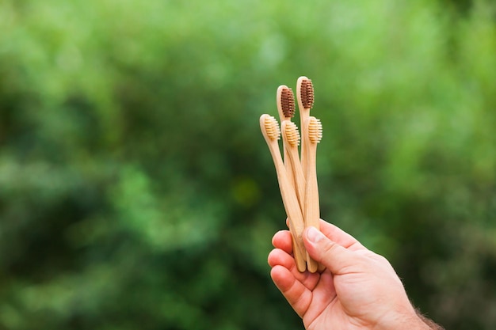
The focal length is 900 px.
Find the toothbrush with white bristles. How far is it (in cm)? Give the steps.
Pixel: (284, 183)
Edge pixels: (265, 114), (304, 271)
Span in the image = sqrt((304 - 265)**2 + (271 - 114)**2) = 162 px
True span ~ 15.2 cm
Depth = focal length * true span / span in the image = 900 * 15.2 / 162 = 84.4 cm
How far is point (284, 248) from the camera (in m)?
0.862
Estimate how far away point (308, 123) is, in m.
0.854
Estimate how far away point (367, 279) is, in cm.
82.6
